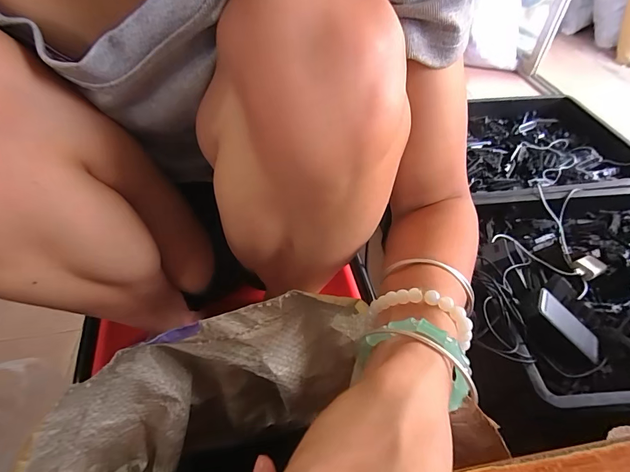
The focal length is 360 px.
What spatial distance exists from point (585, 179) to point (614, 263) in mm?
271

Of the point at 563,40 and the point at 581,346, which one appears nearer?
the point at 581,346

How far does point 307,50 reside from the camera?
146mm

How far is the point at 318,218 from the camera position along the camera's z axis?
0.681ft

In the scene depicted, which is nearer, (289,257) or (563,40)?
(289,257)

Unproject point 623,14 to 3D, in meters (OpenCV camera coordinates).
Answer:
(1.726, -1.243, 2.021)

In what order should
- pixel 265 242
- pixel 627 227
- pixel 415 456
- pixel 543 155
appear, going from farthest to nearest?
pixel 543 155, pixel 627 227, pixel 265 242, pixel 415 456

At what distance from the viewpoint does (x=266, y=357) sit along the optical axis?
269 millimetres

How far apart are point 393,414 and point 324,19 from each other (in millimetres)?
151

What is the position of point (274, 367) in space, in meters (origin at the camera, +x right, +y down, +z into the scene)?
(-0.031, 0.103, 0.280)

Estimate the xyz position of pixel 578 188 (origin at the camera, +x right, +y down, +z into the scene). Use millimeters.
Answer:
(559, -101, 767)

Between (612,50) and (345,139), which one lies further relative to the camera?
(612,50)

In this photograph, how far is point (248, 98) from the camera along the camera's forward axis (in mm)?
160

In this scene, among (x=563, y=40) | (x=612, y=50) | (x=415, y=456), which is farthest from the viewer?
(x=563, y=40)

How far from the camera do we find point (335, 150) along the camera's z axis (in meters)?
0.162

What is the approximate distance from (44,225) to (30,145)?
0.042 m

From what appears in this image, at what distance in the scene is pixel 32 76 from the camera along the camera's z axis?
16.6 cm

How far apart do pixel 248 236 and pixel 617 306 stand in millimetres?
729

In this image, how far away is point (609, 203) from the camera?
77.9 cm

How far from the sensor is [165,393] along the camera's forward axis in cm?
30.3

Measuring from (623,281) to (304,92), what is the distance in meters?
0.792

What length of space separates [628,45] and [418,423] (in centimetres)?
266.7

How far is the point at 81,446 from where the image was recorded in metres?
0.289
